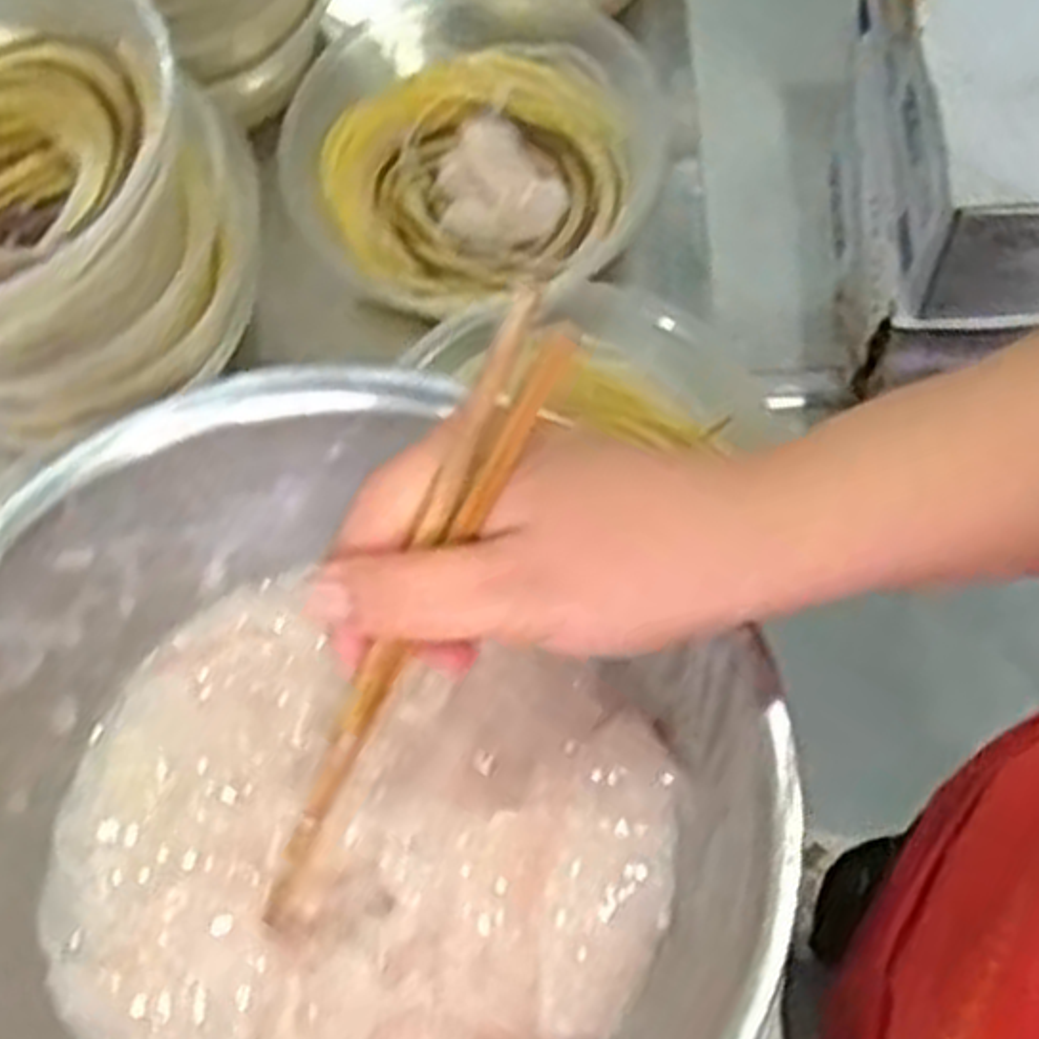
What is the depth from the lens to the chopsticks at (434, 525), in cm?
40.0
